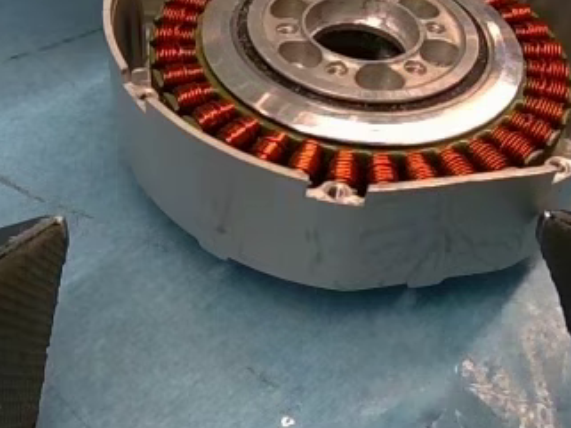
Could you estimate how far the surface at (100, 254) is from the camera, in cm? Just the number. 12.5
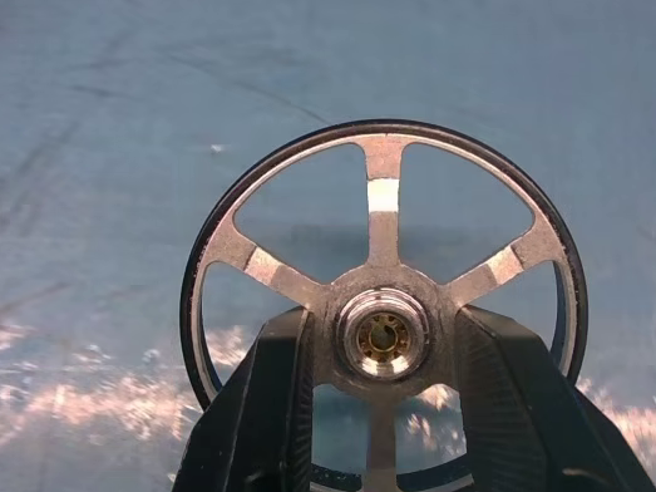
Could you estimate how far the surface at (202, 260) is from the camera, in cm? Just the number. 9.7
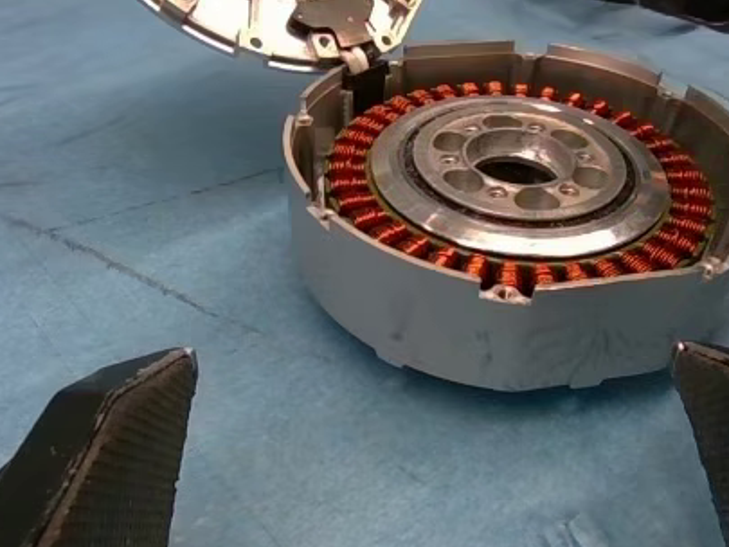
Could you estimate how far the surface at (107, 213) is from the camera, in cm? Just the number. 17.4
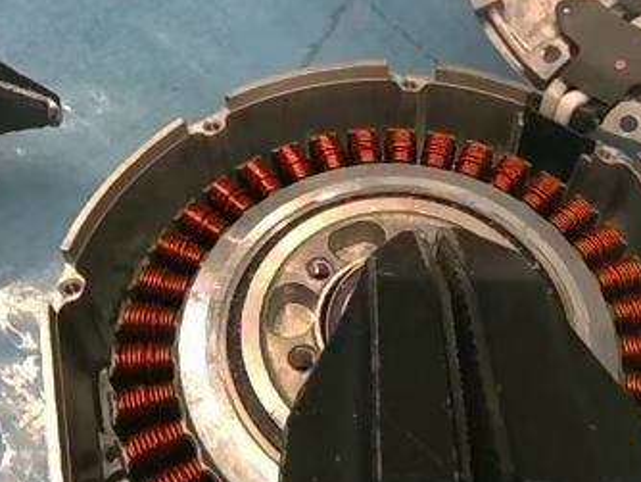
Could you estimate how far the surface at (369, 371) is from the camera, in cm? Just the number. 7.0
